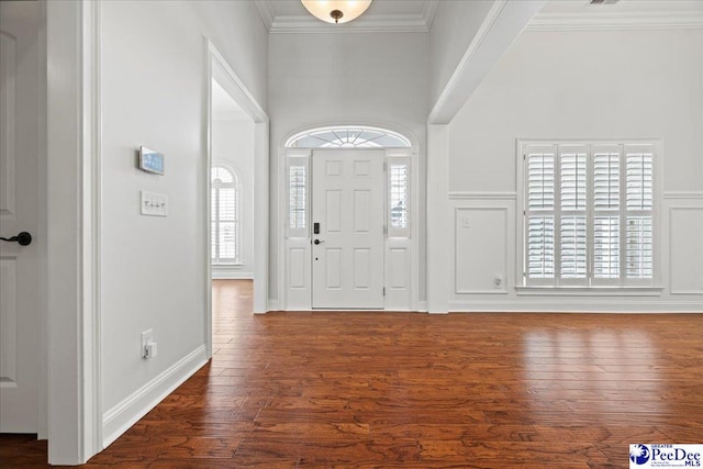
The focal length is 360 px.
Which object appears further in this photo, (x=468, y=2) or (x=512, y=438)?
(x=468, y=2)

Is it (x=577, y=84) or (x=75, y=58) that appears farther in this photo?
(x=577, y=84)

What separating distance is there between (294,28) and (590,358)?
485 centimetres

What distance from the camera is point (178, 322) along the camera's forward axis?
244 centimetres

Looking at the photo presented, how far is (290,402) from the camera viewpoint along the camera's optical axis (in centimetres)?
215

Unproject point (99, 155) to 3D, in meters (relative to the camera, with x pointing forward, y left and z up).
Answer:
(1.67, 1.15, 0.36)

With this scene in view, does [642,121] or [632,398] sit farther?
[642,121]

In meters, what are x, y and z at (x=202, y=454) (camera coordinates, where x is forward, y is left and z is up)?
(1.65, 0.67, -0.99)

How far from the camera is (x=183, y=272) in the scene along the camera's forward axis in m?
2.51

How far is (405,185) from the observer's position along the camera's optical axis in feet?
15.6

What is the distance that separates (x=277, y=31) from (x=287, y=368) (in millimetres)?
4185

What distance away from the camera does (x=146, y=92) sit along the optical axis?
6.80 ft

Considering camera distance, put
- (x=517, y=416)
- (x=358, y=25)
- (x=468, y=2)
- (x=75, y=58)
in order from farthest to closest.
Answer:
(x=358, y=25) > (x=468, y=2) > (x=517, y=416) > (x=75, y=58)

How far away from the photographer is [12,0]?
1.74 m

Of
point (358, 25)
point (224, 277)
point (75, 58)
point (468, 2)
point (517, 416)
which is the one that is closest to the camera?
point (75, 58)

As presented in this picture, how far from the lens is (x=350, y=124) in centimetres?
473

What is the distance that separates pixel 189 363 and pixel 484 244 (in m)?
3.72

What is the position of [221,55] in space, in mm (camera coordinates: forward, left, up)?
(3145, 1122, 1543)

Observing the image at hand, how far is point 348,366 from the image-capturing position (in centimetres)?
275

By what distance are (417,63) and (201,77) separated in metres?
2.93

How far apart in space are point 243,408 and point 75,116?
1685 mm

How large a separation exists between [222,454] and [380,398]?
94 cm

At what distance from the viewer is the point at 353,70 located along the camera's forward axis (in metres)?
4.71
